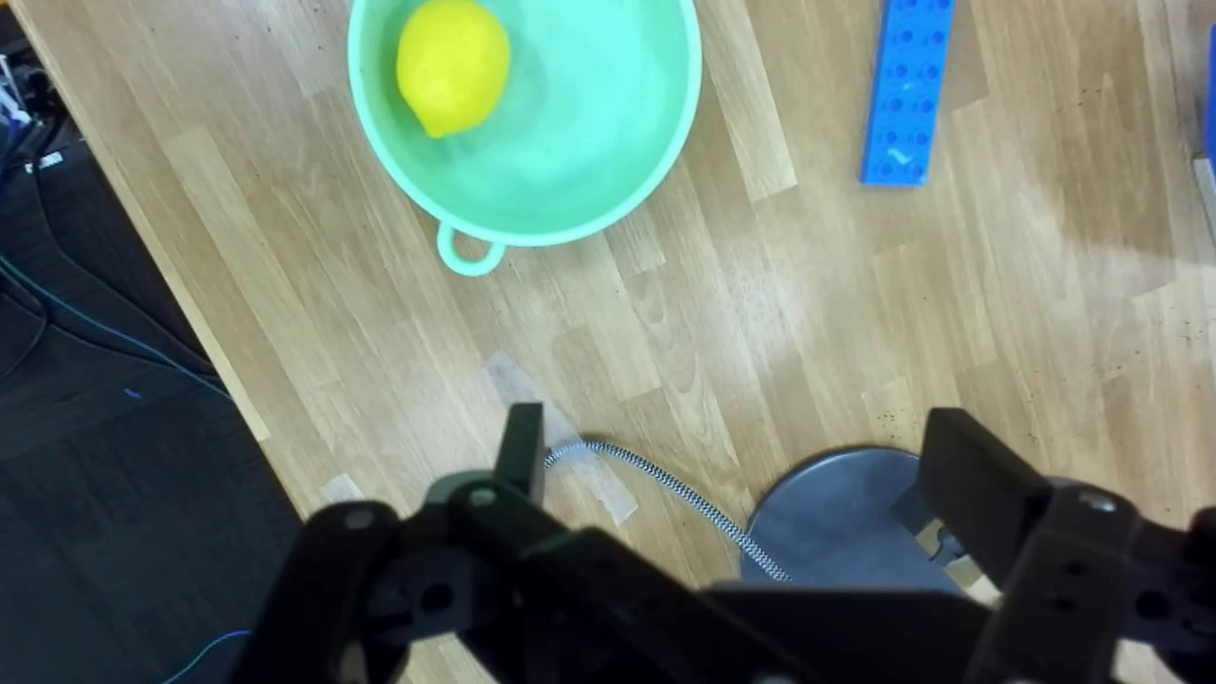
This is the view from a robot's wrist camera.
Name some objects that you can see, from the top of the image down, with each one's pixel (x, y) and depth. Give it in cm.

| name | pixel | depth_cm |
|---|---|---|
| blue toy brick | [913, 47] | 34.3 |
| yellow lemon | [453, 61] | 30.3 |
| green plastic bowl | [598, 104] | 34.9 |
| dark gray round plate | [829, 522] | 42.0 |

